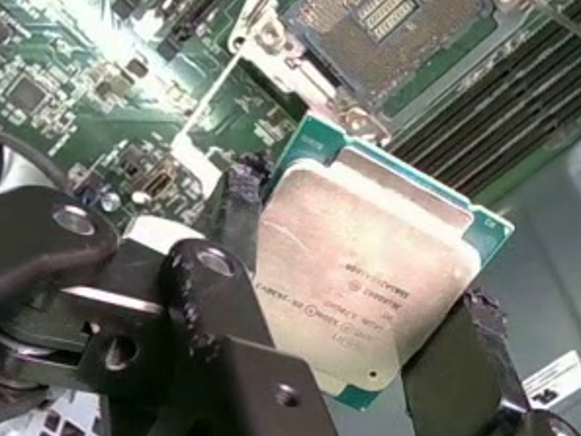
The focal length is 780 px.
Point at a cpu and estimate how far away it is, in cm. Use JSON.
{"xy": [362, 284], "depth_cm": 14.7}
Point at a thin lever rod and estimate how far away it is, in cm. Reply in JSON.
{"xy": [572, 28], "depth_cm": 27.6}
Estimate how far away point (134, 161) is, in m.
0.32
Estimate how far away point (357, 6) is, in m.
0.28
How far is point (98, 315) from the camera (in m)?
0.11
